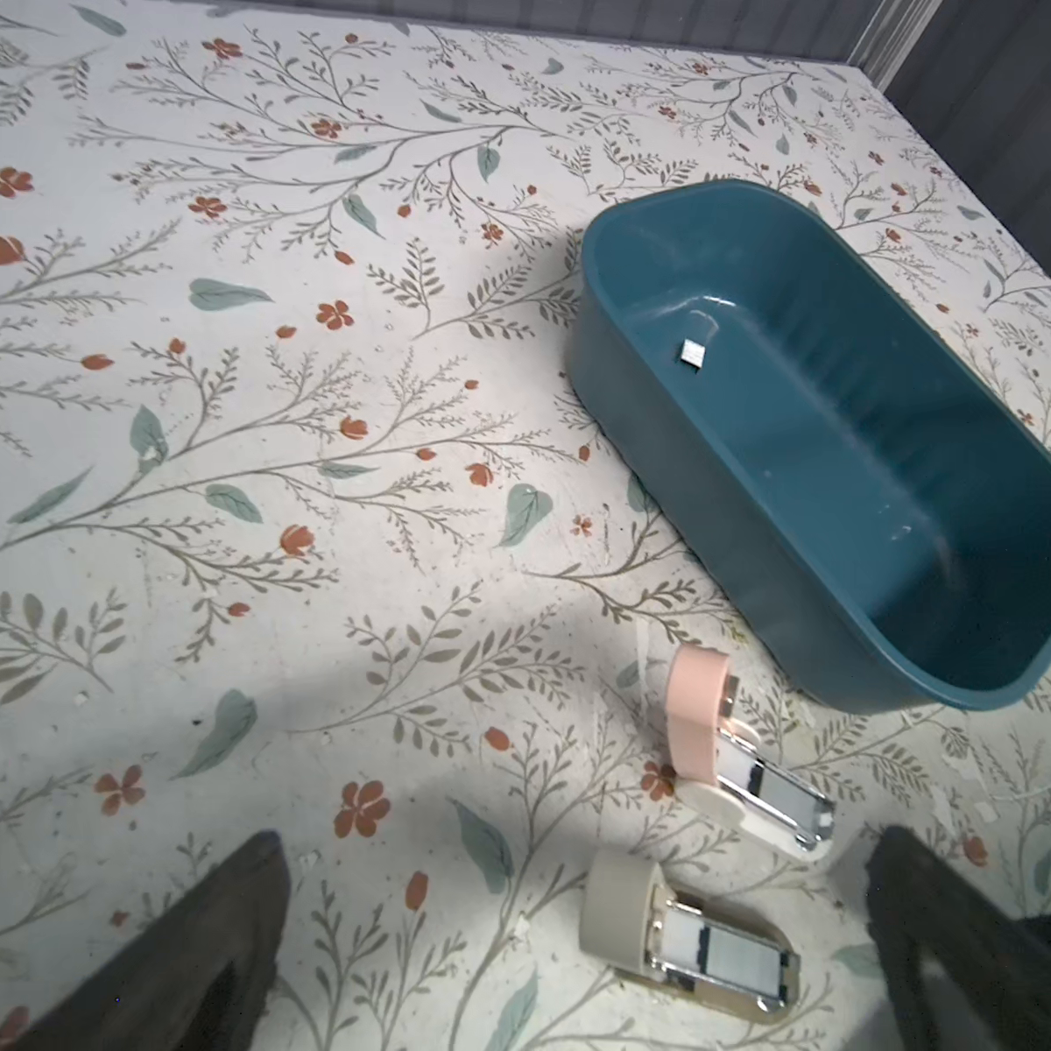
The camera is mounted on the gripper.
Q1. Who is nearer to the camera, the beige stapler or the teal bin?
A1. The beige stapler

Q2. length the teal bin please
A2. 24.4 cm

